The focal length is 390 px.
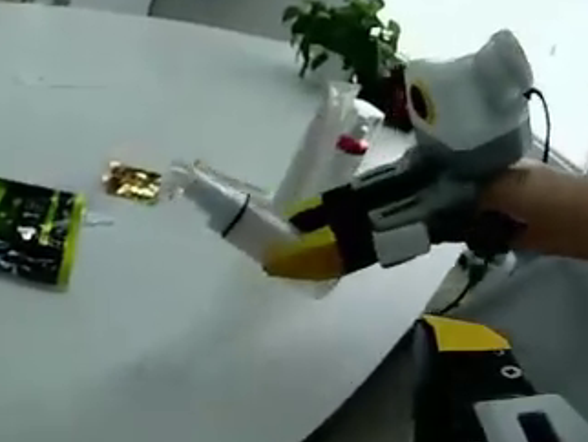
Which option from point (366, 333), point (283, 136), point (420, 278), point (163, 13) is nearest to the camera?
point (366, 333)

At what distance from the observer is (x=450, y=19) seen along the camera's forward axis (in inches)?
84.51

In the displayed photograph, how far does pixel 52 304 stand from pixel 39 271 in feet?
0.107

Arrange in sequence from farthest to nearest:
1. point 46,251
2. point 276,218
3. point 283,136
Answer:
point 283,136 > point 46,251 > point 276,218

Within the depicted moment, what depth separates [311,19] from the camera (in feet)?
3.404

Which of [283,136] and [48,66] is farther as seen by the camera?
[283,136]

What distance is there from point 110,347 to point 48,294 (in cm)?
6.4

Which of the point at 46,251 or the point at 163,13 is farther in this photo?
the point at 163,13

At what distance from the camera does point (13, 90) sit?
42.5 centimetres

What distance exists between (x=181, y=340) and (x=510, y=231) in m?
0.246

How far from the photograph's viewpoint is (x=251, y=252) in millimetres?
242

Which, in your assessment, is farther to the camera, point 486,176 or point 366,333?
point 366,333

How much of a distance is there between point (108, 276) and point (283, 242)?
0.156 metres

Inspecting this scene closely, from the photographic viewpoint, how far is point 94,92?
20.60 inches

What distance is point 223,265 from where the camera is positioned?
1.209 feet

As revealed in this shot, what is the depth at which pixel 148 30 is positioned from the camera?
971 millimetres

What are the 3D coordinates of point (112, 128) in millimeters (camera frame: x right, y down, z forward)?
(-242, -121, 466)

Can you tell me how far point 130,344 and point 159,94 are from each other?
49.7 cm

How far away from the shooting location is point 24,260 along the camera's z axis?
0.253 metres

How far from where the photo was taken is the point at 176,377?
0.834 feet

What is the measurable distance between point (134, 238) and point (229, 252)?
0.317 ft

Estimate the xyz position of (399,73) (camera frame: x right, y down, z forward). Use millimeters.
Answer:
(343, -432, 1110)

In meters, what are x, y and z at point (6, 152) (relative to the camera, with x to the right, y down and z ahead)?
(-0.308, -0.064, 0.329)
